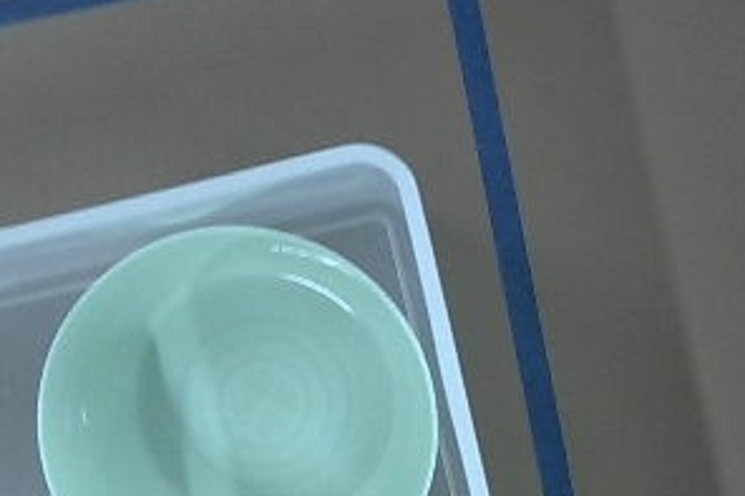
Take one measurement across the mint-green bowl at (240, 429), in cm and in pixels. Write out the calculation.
Actual size ~ 12.0 cm
Edge pixels: (39, 425), (436, 425)
Size in pixels = 436 - 39 = 397 px
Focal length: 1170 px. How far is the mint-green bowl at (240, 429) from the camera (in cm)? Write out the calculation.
Distance = focal length * actual size / size in pixels = 1170 * 12.0 / 397 = 35.4 cm
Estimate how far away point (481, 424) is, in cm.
38.5
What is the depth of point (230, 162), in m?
0.386
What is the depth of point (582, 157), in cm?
37.9
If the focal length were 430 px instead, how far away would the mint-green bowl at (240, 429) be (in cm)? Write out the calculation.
Distance = focal length * actual size / size in pixels = 430 * 12.0 / 397 = 13.0 cm
